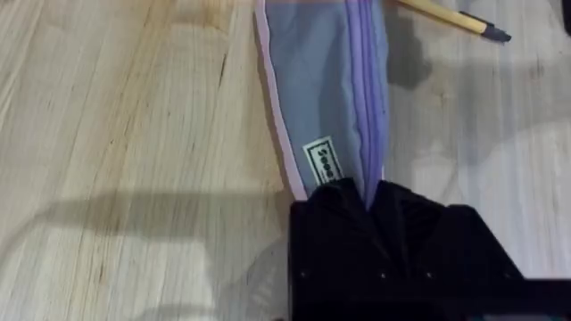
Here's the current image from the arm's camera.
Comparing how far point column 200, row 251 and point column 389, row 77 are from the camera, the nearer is point column 200, row 251.
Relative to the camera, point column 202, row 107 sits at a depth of 26 centimetres.
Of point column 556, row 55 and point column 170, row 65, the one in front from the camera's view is point column 170, row 65.
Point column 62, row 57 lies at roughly 24 centimetres from the camera.
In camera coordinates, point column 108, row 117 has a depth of 24 centimetres.
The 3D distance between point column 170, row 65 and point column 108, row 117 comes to 6 centimetres.
